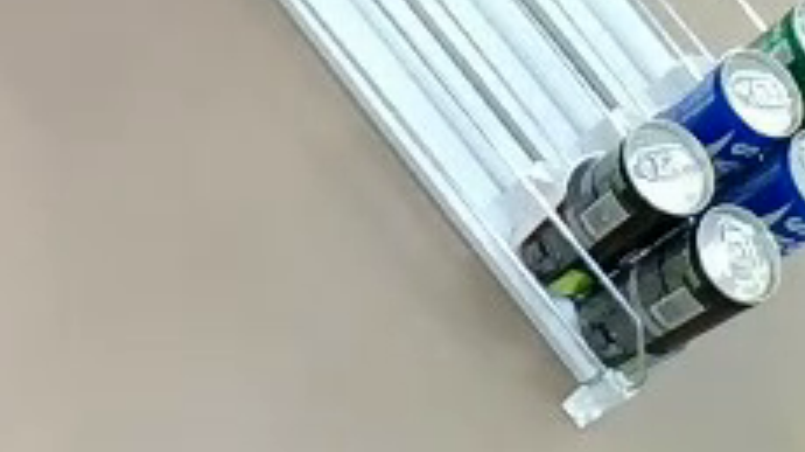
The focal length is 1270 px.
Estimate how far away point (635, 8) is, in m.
0.826
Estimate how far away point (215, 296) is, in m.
0.611
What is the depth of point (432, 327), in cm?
66.3
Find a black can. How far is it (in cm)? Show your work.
Position in the image: (708, 271)
Edge pixels: (654, 250), (708, 332)
Apparent size = √((708 − 654)² + (332 − 250)²) = 98 px
Actual size ≈ 4.9 cm
Distance = focal length × actual size / apparent size = 1270 × 4.9 / 98 = 63.5 cm
